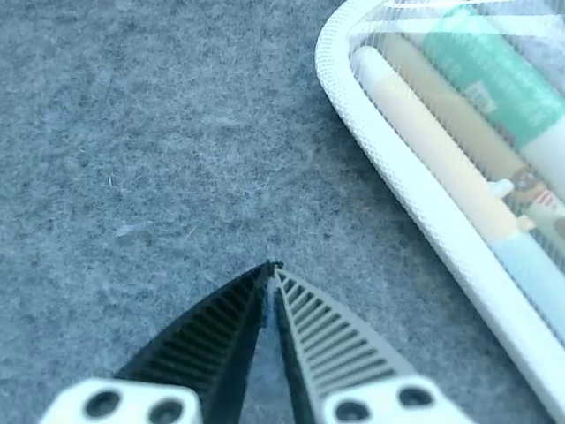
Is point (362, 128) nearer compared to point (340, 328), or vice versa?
point (340, 328)

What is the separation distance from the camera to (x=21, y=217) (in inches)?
6.48

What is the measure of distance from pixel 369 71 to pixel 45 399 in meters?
0.18

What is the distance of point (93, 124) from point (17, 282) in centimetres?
7.1

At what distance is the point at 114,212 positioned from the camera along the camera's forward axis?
0.530 feet

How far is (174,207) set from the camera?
16.0 centimetres

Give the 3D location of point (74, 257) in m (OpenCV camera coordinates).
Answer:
(-0.083, 0.018, 0.160)

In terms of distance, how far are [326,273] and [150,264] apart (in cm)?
6.8

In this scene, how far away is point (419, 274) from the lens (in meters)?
0.15

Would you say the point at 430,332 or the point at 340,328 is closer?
the point at 340,328

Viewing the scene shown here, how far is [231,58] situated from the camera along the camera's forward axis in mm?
168

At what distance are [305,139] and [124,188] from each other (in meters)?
0.08

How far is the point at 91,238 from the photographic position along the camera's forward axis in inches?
6.32

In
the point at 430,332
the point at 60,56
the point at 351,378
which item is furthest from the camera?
the point at 60,56

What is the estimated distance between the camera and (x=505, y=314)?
13.3 centimetres

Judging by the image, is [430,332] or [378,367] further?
[430,332]

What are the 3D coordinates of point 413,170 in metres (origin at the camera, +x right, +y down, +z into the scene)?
(0.047, -0.015, 0.145)

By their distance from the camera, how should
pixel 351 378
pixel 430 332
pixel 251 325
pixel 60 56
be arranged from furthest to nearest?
pixel 60 56 > pixel 430 332 > pixel 251 325 > pixel 351 378

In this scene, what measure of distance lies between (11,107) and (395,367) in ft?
0.61

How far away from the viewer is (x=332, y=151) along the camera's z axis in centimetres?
15.8

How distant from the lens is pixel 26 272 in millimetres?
160

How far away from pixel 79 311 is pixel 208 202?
0.07 metres

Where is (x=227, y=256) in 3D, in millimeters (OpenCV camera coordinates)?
(-22, 17, 154)
